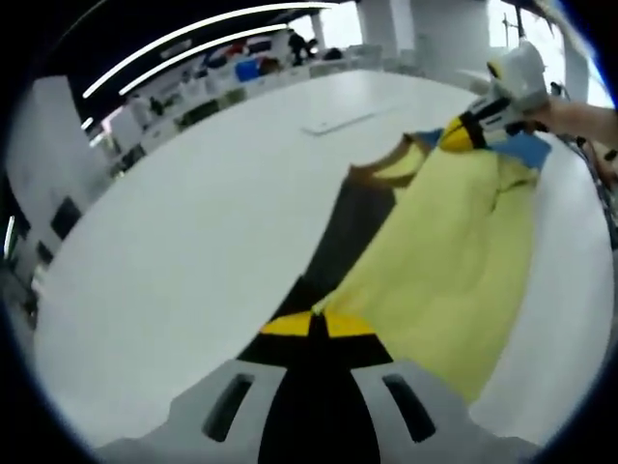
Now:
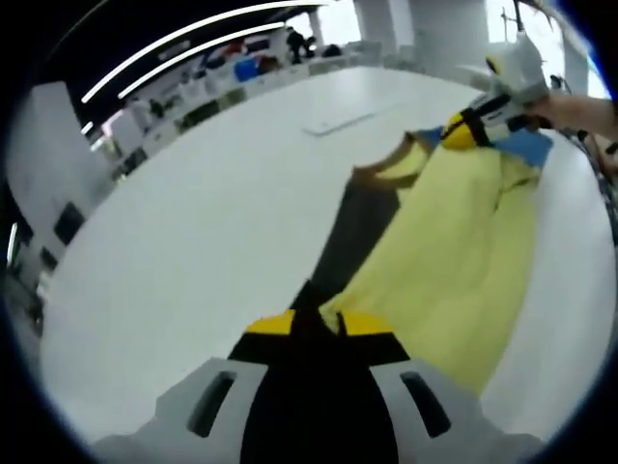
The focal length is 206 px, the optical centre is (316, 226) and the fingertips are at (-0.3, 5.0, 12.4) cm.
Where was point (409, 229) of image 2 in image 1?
[403, 227]
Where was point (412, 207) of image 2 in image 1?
[408, 206]
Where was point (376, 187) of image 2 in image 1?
[372, 185]
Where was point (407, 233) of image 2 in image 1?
[400, 230]
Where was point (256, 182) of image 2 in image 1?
[250, 179]
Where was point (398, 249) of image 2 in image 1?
[390, 246]
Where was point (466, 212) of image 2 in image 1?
[463, 212]
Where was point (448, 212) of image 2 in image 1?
[445, 212]
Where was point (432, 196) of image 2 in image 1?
[428, 196]
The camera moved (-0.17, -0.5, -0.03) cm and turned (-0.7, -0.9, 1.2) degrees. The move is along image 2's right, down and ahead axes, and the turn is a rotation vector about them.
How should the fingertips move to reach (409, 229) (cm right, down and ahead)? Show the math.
Match in image 1: (403, 227)
Lens distortion: small
Corrected for the turn = (403, 227) rotated by (0.7, 0.9, -1.2) degrees = (407, 223)
Parallax in y = 223 - 229 = -6 px, too small to triangulate
Depth ~ 14.6 cm
Right of the camera ~ 7.2 cm
Down from the camera ~ 0.2 cm
From the fingertips = (right, down, depth) - fingertips = (7.2, 0.2, 14.6) - (-0.3, 5.0, 12.4) = (7.5, -4.8, 2.2) cm
Between the fingers? no
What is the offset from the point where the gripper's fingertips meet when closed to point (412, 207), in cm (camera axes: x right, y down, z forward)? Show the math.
Match in image 1: (408, 206)
Lens distortion: small
Corrected for the turn = (408, 206) rotated by (0.7, 0.9, -1.2) degrees = (412, 201)
Parallax in y = 201 - 207 = -6 px, too small to triangulate
Depth ~ 16.1 cm
Right of the camera ~ 8.2 cm
Down from the camera ~ -1.6 cm
From the fingertips = (right, down, depth) - fingertips = (8.2, -1.6, 16.1) - (-0.3, 5.0, 12.4) = (8.5, -6.6, 3.7) cm
Between the fingers? no
